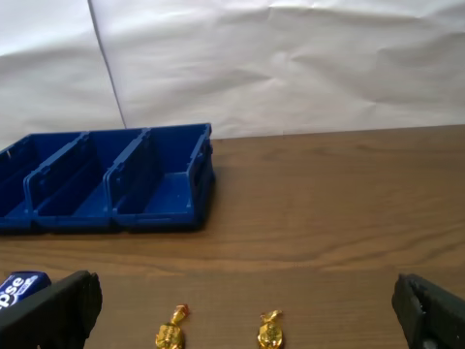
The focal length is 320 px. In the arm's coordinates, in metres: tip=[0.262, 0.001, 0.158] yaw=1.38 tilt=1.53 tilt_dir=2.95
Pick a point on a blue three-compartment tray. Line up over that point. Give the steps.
Blue three-compartment tray: pixel (87, 179)
Spot straight below the gripper: below the picture
Gap right in the picture ≈ -0.262 m
Gap up in the picture ≈ 0.328 m
Picture right, in the arm's axes = (cos(yaw), sin(yaw)) = (cos(1.38), sin(1.38)) = (0.190, 0.982)
Picture up, in the arm's axes = (-sin(yaw), cos(yaw)) = (-0.982, 0.190)
Move = gap right * picture right + gap up * picture up = -0.262 * (0.190, 0.982) + 0.328 * (-0.982, 0.190) = (-0.372, -0.195) m
Goal = tip + move = (0.262, 0.001) + (-0.372, -0.195) = (-0.110, -0.194) m
Distance to move = sqrt((-0.372)^2 + (-0.195)^2) = 0.420 m
Already lined up (within 0.02 m)? 0.420 >= 0.02, so no
